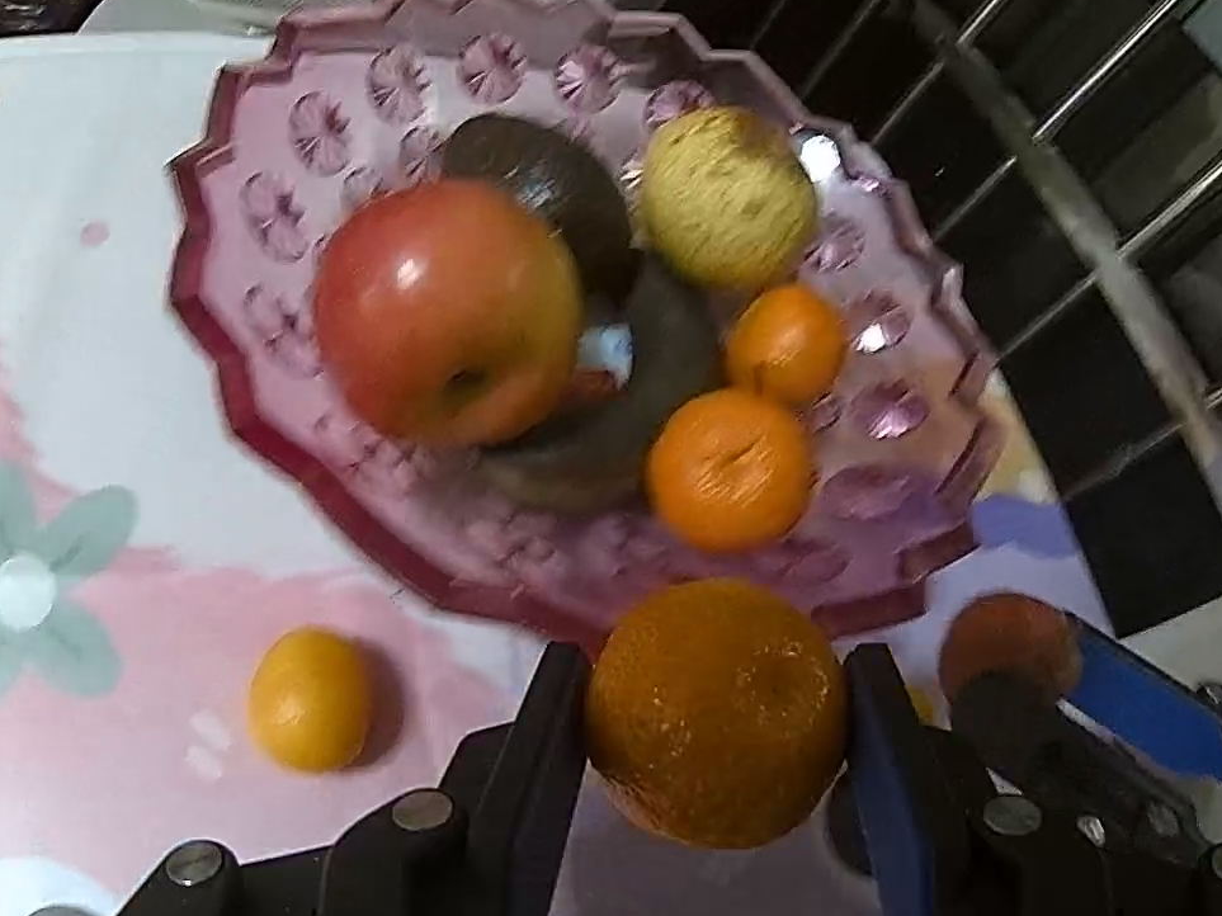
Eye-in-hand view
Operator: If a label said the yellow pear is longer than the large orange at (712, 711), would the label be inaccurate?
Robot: no
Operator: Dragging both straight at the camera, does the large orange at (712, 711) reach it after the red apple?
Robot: no
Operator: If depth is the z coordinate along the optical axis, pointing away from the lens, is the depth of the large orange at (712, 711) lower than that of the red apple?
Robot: yes
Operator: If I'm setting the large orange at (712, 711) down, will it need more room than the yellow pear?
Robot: no
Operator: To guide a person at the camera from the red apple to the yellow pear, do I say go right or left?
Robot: right
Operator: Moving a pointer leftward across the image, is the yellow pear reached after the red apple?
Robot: no
